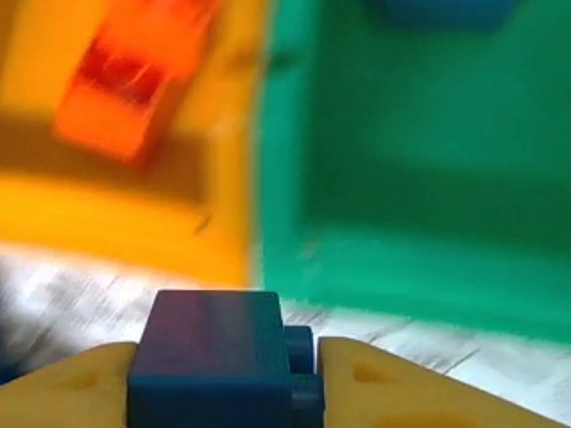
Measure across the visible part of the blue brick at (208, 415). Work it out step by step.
Actual size ~ 1.7 cm
Opposite edges: (127, 415), (292, 415)
Apparent size = 292 - 127 = 165 px
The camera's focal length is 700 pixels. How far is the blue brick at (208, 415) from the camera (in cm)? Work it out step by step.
Depth = focal length * actual size / apparent size = 700 * 1.7 / 165 = 7.2 cm
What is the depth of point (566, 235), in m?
0.21
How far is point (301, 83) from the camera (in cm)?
16.0
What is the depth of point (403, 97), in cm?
23.0
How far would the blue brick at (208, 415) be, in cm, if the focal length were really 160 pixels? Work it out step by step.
Depth = focal length * actual size / apparent size = 160 * 1.7 / 165 = 1.6 cm
